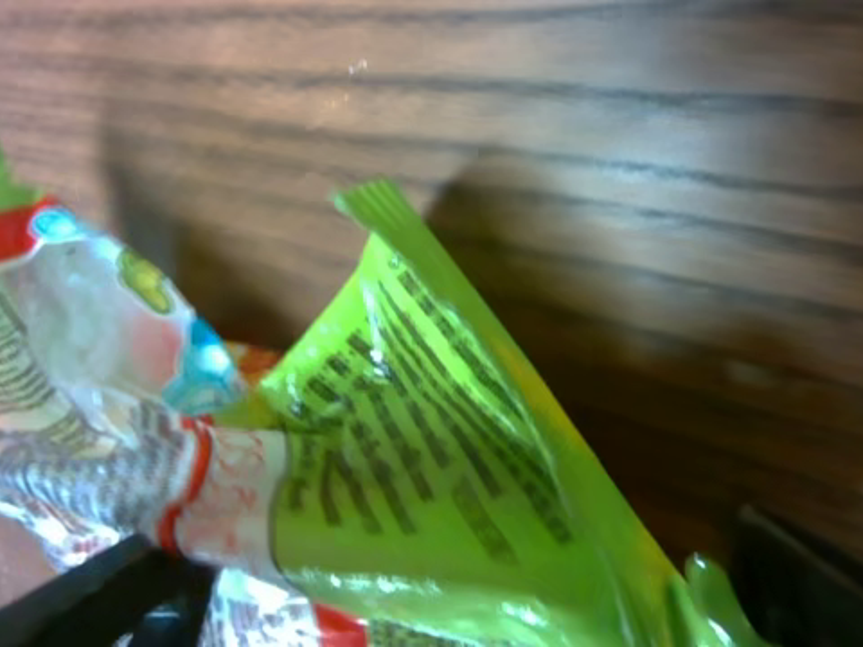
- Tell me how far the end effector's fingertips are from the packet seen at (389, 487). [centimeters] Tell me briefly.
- That's about 2.0 centimeters.
